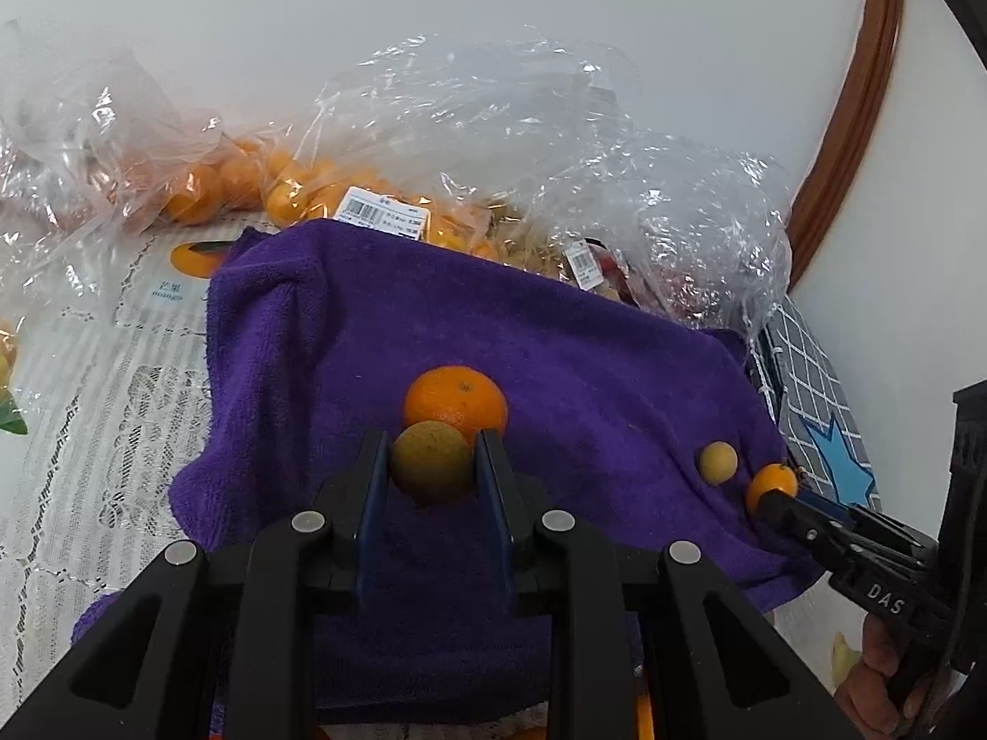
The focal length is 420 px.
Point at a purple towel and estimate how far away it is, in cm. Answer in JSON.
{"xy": [576, 338], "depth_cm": 26.6}
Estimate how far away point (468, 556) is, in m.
0.138
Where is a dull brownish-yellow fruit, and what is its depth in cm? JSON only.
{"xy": [431, 462], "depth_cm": 10.9}
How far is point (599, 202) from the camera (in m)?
0.320
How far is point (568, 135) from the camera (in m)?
0.321
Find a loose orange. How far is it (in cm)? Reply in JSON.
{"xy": [457, 400], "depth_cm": 15.7}
